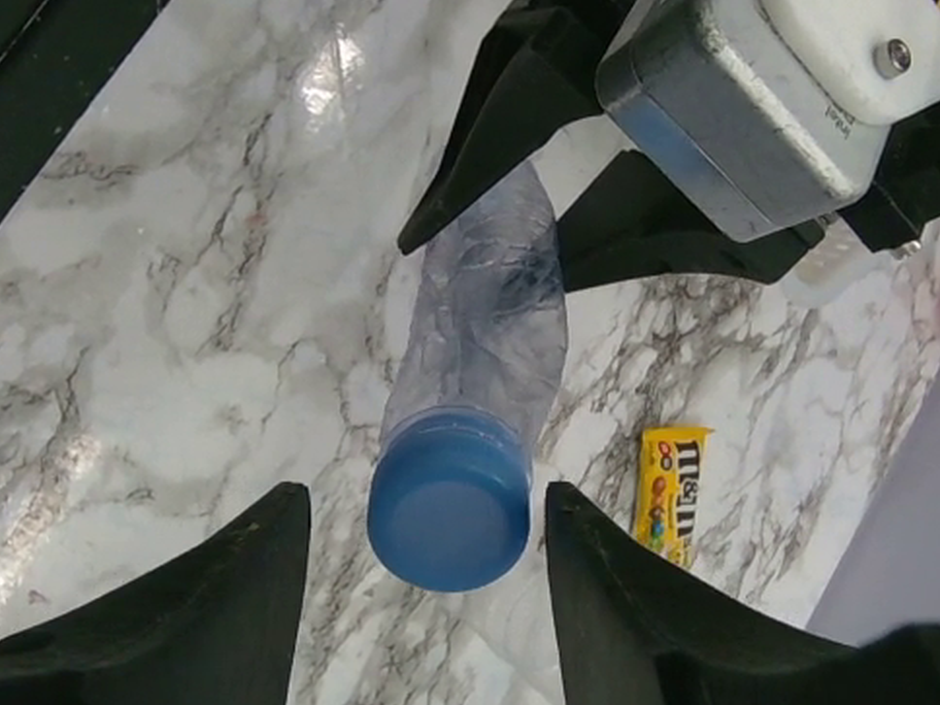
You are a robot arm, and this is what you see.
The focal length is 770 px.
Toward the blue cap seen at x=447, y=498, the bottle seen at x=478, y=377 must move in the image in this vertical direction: down.
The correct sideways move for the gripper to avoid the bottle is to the left.
